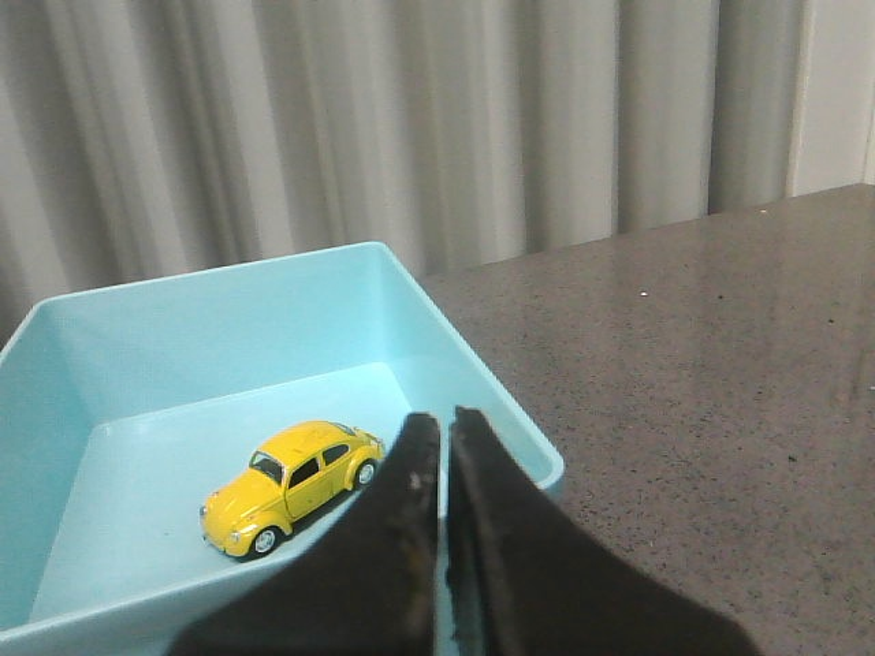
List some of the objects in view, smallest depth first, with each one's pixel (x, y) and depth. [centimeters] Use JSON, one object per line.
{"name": "yellow toy car", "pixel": [301, 468], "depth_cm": 36.2}
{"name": "light blue plastic bin", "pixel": [122, 407], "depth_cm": 48.8}
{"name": "gray curtain", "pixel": [140, 140], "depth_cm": 62.5}

